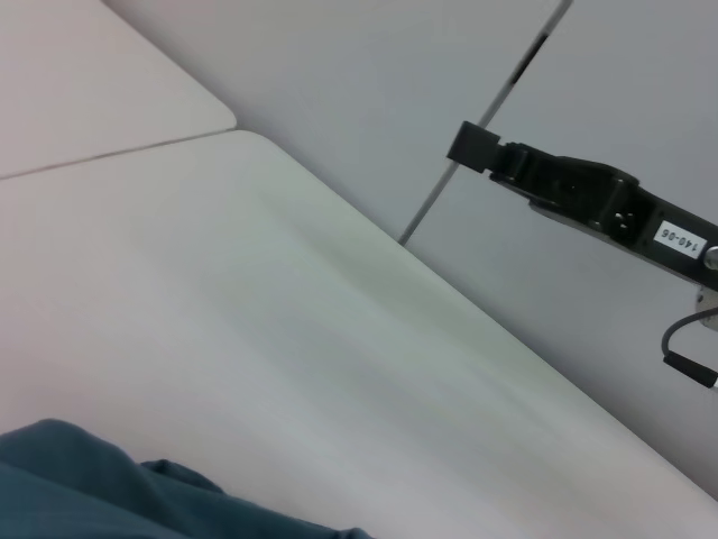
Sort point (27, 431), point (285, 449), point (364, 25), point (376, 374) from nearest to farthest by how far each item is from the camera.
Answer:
point (27, 431) → point (285, 449) → point (376, 374) → point (364, 25)

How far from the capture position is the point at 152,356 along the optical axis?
14.44 inches

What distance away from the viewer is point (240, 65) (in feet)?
2.005

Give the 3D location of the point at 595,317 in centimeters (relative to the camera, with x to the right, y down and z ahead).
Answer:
(19.0, 3.4, 53.7)

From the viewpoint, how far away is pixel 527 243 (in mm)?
541

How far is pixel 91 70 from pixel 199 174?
0.134m

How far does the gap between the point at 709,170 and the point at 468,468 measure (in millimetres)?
258

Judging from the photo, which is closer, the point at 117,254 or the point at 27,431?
the point at 27,431

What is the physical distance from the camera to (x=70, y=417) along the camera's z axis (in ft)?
1.038

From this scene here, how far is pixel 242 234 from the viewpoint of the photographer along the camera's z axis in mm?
489

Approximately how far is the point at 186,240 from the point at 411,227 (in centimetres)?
20.6

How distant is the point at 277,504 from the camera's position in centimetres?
33.6

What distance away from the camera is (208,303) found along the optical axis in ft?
1.371

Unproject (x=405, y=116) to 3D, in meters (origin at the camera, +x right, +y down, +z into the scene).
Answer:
(0.044, -0.127, 0.553)

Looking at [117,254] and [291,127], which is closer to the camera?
[117,254]

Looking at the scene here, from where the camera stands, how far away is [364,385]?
431 millimetres

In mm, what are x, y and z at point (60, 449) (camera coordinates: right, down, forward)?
(-125, 76, 296)

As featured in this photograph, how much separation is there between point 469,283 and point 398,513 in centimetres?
25.1

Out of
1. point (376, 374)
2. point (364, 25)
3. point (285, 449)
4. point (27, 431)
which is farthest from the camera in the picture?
point (364, 25)

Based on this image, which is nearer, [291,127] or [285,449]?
[285,449]

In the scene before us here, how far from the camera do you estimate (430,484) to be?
0.395 m

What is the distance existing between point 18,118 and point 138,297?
170 millimetres

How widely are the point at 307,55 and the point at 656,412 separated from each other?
403 millimetres
